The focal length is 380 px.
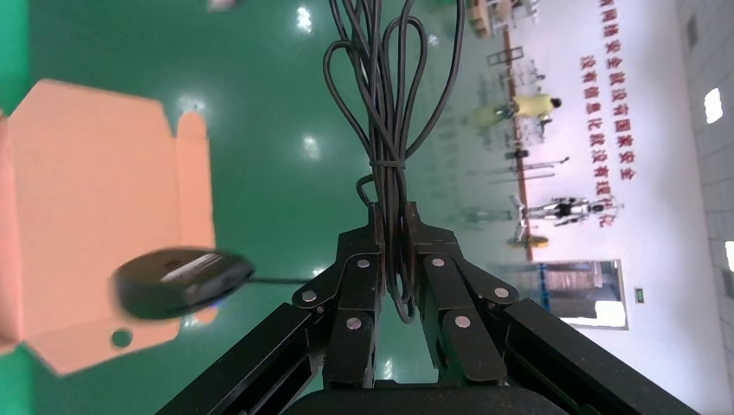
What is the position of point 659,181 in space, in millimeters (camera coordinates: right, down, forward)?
(3348, -353, 4308)

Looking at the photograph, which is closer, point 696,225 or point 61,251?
point 61,251

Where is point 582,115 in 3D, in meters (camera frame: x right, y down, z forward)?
(2.621, -1.190, 4.623)

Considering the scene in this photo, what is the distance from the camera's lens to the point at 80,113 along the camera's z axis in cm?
44.0

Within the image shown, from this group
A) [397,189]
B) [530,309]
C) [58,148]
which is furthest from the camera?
[58,148]

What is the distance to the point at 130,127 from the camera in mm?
483

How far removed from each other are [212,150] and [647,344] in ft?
17.63

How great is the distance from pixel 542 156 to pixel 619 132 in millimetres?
876

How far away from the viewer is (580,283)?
4646 millimetres

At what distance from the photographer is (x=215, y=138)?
0.60 metres

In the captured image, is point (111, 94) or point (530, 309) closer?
point (530, 309)

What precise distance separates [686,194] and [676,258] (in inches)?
28.75

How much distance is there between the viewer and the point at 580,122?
463.6 cm

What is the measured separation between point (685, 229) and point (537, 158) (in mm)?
1770

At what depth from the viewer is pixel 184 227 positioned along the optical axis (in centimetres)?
53.5

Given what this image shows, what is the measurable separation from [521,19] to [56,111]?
5524 mm

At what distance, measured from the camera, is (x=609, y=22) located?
14.769 feet

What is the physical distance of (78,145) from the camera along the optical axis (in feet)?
1.43

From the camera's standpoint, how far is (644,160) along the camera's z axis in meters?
4.37

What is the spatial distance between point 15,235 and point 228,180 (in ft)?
0.90

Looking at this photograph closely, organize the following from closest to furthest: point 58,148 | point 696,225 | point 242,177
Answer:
1. point 58,148
2. point 242,177
3. point 696,225

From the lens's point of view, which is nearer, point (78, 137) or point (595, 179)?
point (78, 137)

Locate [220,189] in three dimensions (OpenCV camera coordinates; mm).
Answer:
(-236, -35, 596)
